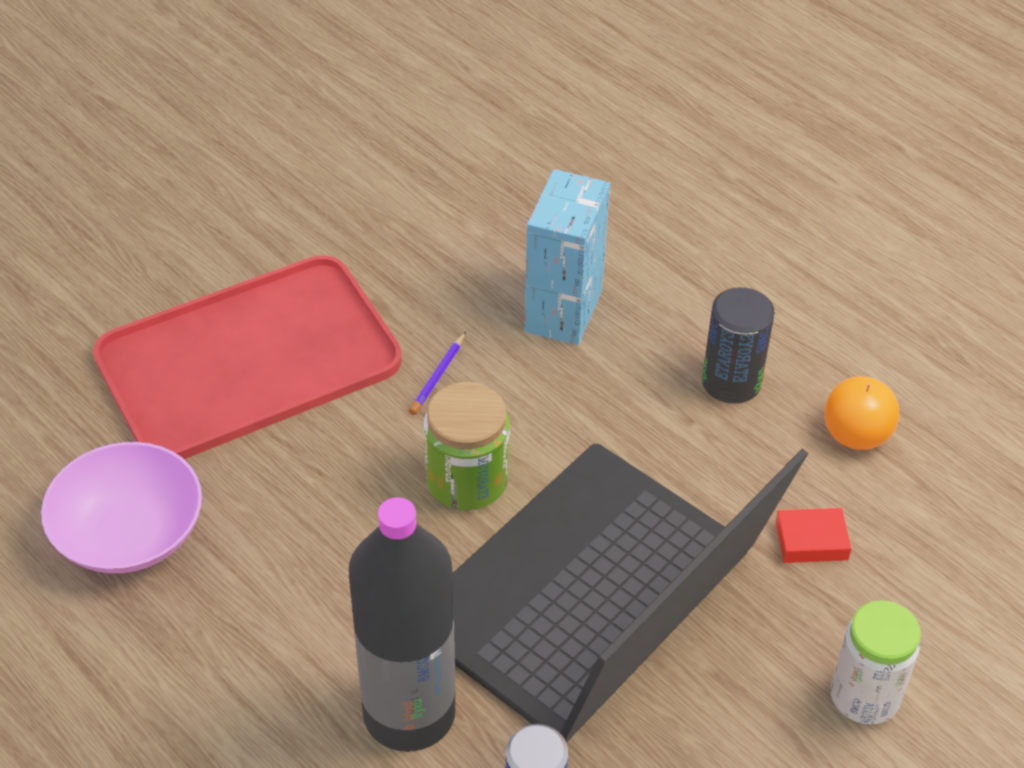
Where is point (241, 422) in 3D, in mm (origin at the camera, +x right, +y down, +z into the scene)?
(-291, 41, 1869)

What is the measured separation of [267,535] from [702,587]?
0.45 m

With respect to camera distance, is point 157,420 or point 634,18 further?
point 634,18

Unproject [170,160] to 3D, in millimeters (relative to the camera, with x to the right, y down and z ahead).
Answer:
(-422, -276, 2148)

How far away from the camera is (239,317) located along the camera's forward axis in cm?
197.0

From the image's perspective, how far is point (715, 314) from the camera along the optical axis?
182.2 centimetres

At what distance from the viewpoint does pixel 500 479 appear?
5.846 ft

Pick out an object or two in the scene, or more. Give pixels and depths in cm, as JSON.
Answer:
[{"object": "laptop", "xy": [592, 585], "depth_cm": 172.4}, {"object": "box", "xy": [565, 256], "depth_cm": 185.5}]

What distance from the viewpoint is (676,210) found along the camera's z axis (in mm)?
2100

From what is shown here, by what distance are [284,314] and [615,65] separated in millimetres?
603

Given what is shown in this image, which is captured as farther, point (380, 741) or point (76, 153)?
point (76, 153)

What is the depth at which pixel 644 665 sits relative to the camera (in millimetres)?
1679

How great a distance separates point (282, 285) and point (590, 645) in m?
0.60

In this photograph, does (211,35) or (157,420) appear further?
(211,35)

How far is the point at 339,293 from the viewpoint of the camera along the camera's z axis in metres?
2.00

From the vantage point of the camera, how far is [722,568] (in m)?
1.68

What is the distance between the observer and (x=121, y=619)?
1.71 m

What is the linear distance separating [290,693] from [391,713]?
135mm
